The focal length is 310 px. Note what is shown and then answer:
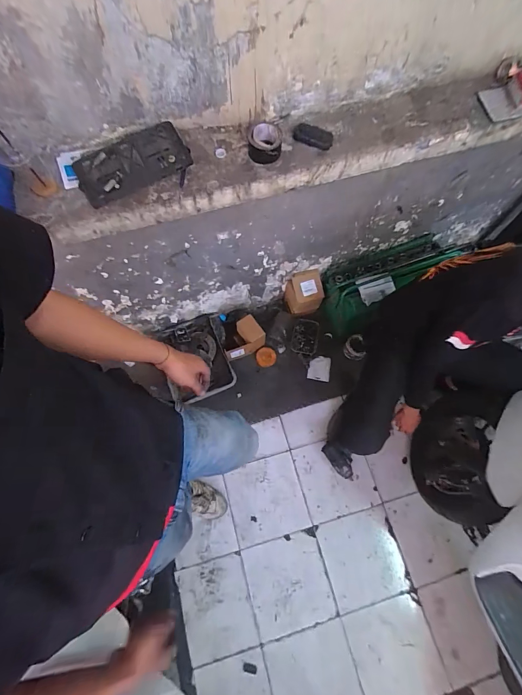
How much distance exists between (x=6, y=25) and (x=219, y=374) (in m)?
1.152

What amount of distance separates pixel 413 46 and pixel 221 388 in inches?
50.47

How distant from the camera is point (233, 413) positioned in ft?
2.626

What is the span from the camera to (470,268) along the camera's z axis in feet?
3.399

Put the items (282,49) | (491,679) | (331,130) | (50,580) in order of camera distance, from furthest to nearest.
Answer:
(491,679) > (331,130) > (282,49) > (50,580)

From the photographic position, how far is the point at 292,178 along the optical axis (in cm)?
88.1

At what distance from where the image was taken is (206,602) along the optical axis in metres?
1.149

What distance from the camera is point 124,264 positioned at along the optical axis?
41.31 inches

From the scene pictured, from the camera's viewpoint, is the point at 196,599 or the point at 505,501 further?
the point at 196,599

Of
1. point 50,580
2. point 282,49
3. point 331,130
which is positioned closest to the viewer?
point 50,580

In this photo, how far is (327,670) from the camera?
1.085 m

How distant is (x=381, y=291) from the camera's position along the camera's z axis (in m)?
1.325

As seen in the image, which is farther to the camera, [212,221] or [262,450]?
[262,450]

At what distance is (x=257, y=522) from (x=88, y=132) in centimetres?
140.5

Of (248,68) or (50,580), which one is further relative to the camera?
(248,68)

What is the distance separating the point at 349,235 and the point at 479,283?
496mm

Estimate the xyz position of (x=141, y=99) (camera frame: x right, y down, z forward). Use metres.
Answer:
(-0.309, -0.645, 0.818)

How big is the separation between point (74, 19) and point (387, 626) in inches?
75.88

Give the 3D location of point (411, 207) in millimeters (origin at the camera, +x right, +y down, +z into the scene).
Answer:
(592, -553, 1241)

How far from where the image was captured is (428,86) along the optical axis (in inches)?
36.66

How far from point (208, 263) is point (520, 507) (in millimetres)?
1166

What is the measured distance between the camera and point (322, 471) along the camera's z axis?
1.312 m

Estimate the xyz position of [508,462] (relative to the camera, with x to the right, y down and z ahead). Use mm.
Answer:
(694, 323, 881)
